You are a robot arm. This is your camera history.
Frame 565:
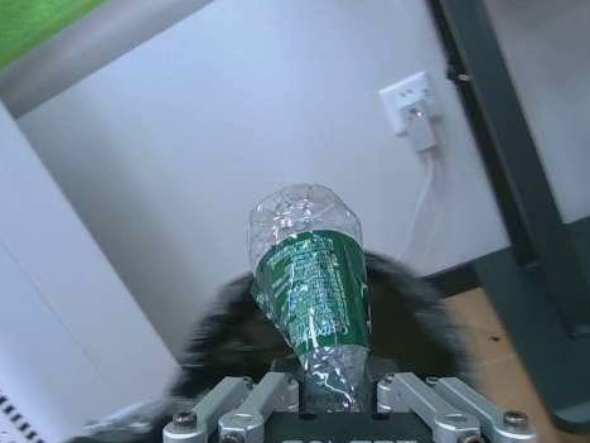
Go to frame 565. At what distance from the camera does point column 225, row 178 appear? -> Depth: 98.8 centimetres.
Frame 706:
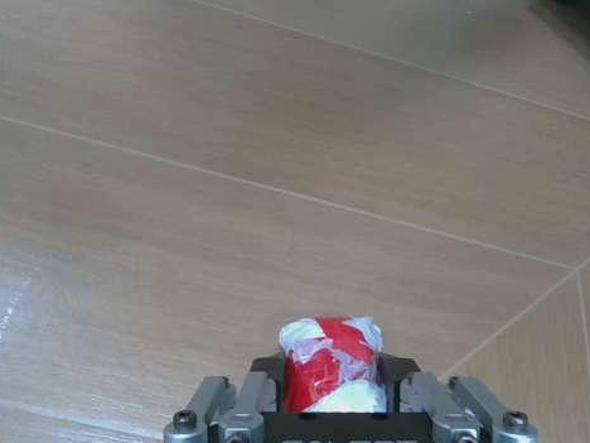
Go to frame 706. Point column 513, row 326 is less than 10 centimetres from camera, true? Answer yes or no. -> no
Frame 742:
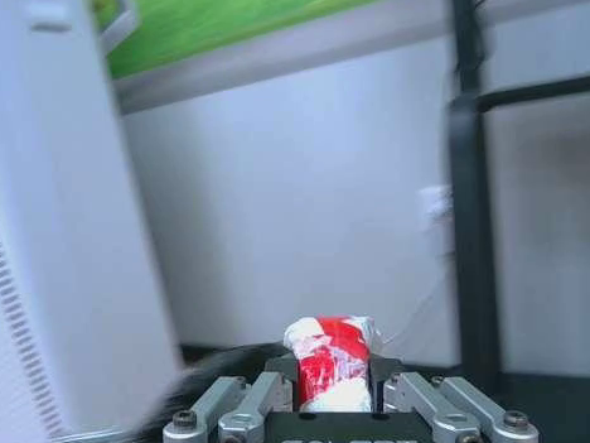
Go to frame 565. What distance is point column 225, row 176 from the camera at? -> It's 98.7 centimetres away.
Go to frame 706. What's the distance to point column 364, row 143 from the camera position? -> I'd estimate 32.0 centimetres.
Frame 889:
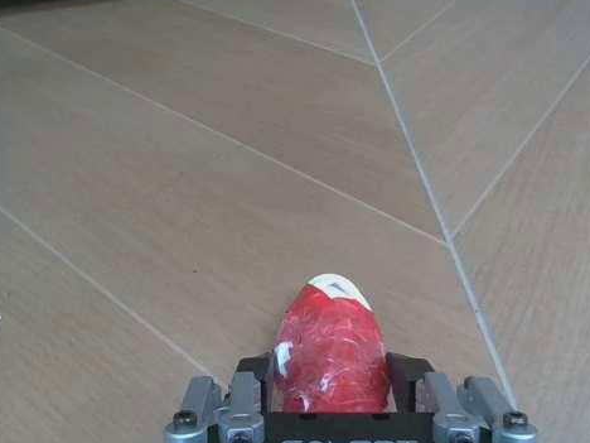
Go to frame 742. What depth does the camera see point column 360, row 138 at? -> Somewhere near 86.3 centimetres.
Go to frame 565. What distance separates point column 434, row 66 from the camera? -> 85.8 centimetres, roughly.
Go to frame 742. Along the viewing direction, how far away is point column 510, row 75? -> It's about 73.1 centimetres away.
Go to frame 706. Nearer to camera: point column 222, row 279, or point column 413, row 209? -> It looks like point column 222, row 279 is nearer.
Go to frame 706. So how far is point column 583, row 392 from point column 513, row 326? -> They're about 5.0 centimetres apart.
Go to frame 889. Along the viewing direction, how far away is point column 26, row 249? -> Around 31.1 centimetres.
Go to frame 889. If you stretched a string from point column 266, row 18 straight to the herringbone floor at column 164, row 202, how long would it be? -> Somewhere around 25.6 centimetres.
